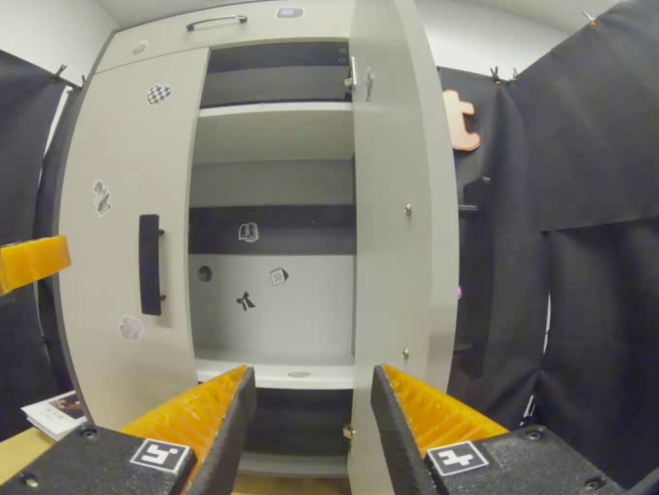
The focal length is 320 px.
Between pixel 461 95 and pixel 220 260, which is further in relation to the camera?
pixel 461 95

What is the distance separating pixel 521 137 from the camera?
101.5 centimetres

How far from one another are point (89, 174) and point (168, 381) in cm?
39.6

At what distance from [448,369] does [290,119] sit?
17.61 inches

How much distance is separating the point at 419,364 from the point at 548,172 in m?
1.141

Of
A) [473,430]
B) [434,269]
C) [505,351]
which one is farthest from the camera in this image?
[505,351]

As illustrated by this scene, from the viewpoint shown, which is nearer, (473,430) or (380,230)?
(473,430)

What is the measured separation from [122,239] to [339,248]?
47.5 centimetres

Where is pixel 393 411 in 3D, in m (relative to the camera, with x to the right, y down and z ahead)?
(0.025, 0.071, 0.104)

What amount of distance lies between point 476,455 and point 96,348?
1.800ft

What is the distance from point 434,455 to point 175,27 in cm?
72.8

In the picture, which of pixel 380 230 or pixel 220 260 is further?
pixel 220 260

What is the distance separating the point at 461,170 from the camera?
3.308ft

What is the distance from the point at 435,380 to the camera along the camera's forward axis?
14.7 cm

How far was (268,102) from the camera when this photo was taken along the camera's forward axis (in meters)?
0.668

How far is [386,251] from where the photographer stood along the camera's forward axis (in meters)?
0.254

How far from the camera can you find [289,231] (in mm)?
728

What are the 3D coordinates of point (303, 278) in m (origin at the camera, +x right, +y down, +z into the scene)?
(-0.060, 0.083, 0.730)

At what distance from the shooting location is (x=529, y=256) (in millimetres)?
981

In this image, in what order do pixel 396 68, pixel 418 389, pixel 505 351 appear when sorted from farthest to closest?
pixel 505 351, pixel 396 68, pixel 418 389

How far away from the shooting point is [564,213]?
859 millimetres

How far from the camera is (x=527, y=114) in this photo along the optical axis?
966 mm

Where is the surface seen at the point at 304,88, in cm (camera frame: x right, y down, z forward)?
(-5.0, -39.8, 60.8)
